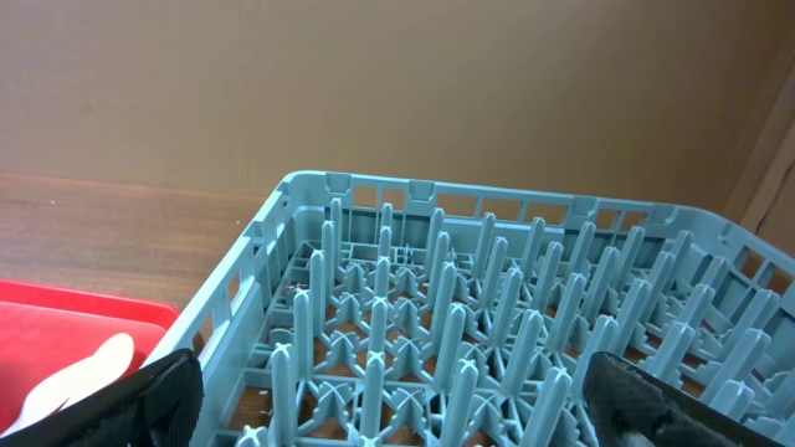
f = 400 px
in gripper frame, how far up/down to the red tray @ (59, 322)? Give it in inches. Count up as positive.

-5.9

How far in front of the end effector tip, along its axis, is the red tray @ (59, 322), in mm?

202

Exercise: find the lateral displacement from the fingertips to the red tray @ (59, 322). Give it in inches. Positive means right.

-11.4

